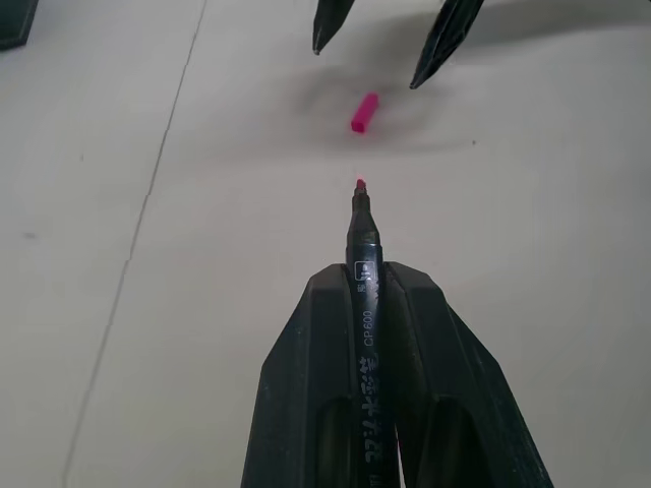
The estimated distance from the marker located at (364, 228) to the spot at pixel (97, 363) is 0.216 m.
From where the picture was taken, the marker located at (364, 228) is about 0.097 m away.
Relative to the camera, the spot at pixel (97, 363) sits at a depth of 0.237 m.
